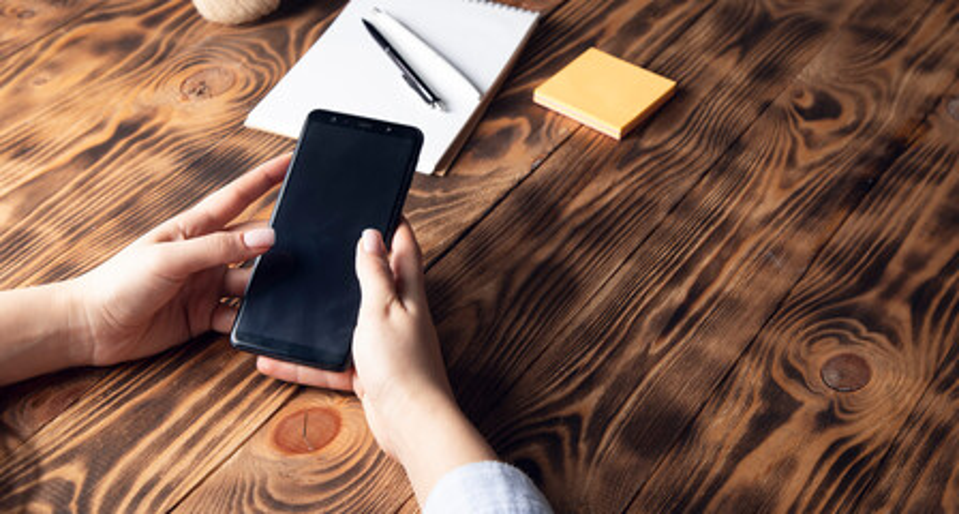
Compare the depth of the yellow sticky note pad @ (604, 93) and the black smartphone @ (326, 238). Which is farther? The yellow sticky note pad, I'd say.
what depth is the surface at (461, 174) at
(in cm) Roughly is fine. 97 centimeters, roughly.
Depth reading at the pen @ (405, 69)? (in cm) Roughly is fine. It's roughly 101 centimeters from the lens.
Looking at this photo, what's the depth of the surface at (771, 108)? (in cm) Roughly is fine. 101 centimeters.
